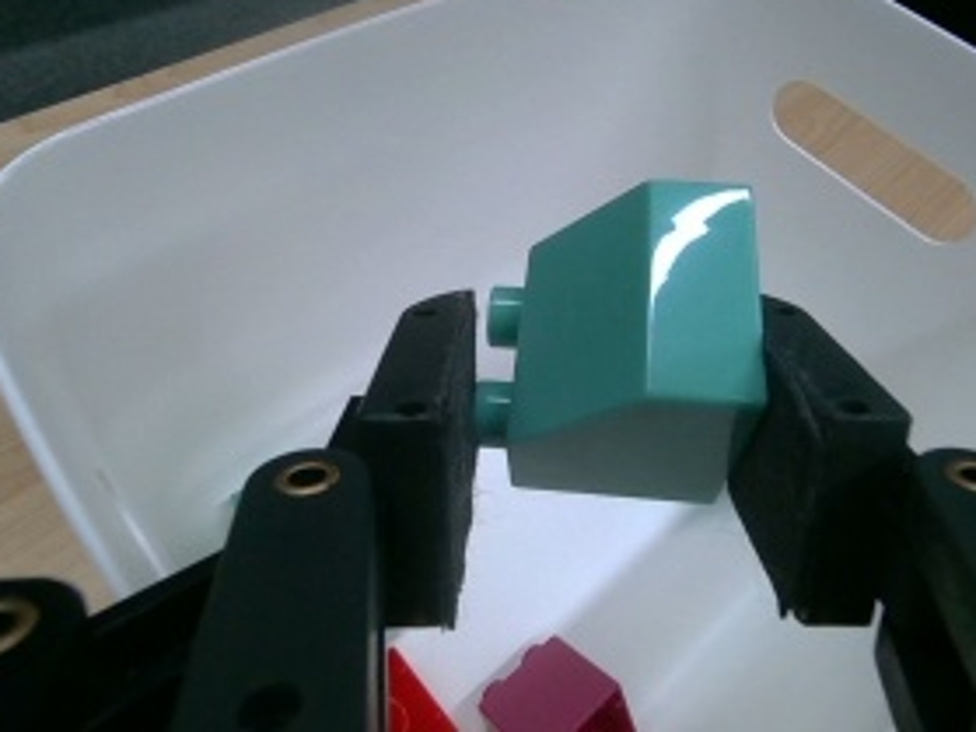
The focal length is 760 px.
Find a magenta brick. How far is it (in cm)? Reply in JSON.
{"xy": [561, 688], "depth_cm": 21.4}
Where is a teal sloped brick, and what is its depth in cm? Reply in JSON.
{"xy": [634, 341], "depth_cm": 8.9}
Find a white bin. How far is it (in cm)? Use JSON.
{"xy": [358, 117], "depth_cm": 20.8}
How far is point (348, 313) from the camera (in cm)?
25.9
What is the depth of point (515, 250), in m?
0.313
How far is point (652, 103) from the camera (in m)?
0.295
